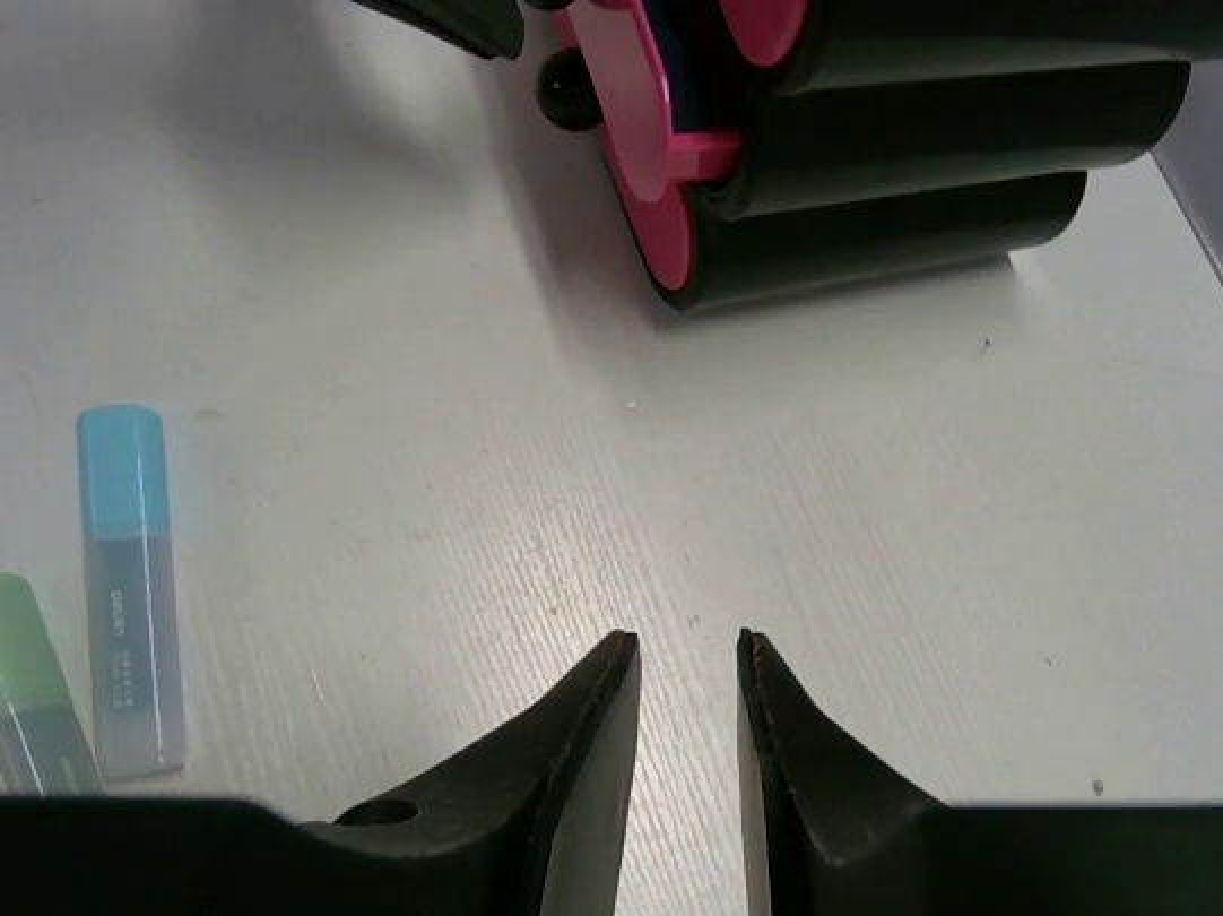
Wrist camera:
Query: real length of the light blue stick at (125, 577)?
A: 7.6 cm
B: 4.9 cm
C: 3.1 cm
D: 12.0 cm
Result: D
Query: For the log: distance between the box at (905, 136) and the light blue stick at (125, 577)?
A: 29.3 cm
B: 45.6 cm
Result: A
